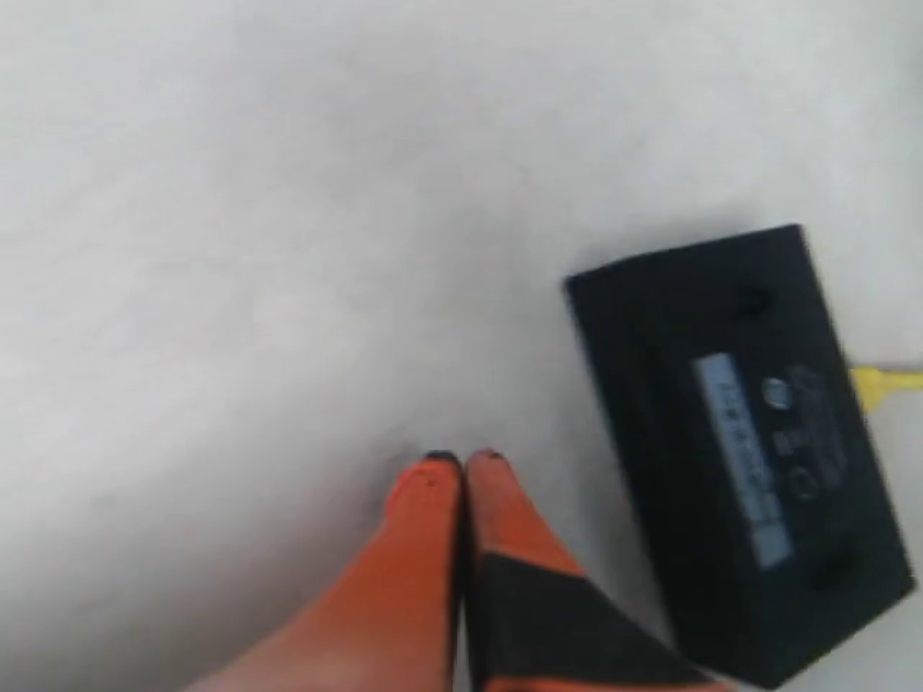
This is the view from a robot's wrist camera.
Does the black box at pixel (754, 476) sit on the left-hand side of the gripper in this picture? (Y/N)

N

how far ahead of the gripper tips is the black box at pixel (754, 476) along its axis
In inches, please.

Close to 0.5 in.

